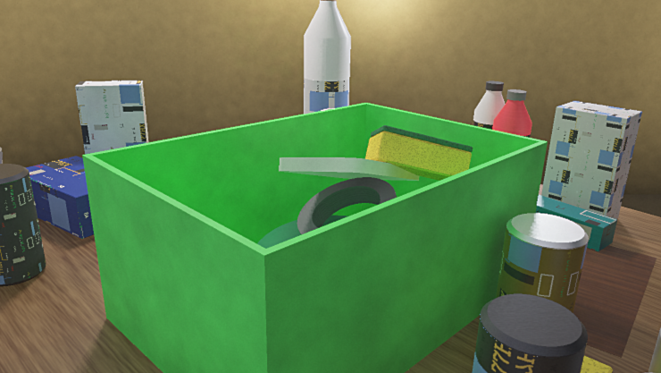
Input: What's farther from the viewpoint: the can at (542, 258) or the sponge at (418, 153)?
A: the can B: the sponge
Output: B
Input: Find the depth of the box at (590, 156).
A: 129 cm B: 223 cm C: 74 cm D: 388 cm
Output: C
Input: Say the depth of the spot at pixel (147, 352).
A: 508 cm B: 231 cm C: 48 cm D: 105 cm
Output: C
Input: Determine the distance from the can at (542, 258) to the bottle at (326, 58).
A: 62 cm B: 30 cm
Output: A
